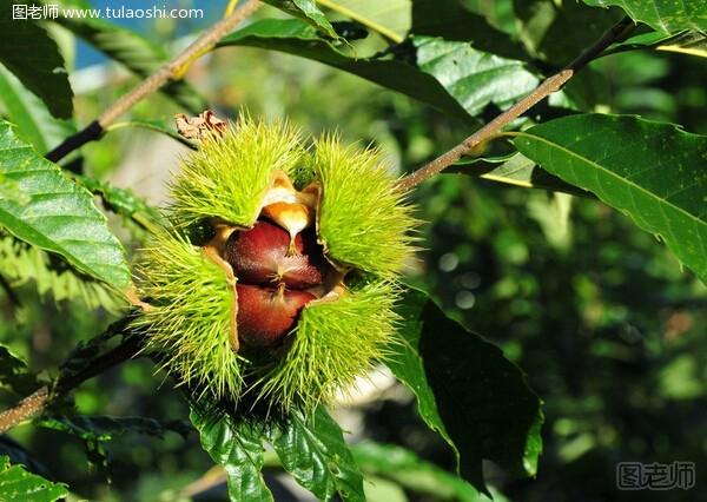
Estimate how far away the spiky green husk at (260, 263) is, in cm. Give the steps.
Edge pixels: (300, 131), (236, 404)
Actual span ≈ 8.0 cm
Apparent span = √((300 − 236)² + (404 − 131)²) = 280 px
Focal length ≈ 2320 px
Depth = focal length × actual span ÷ apparent span = 2320 × 8.0 ÷ 280 = 66.3 cm
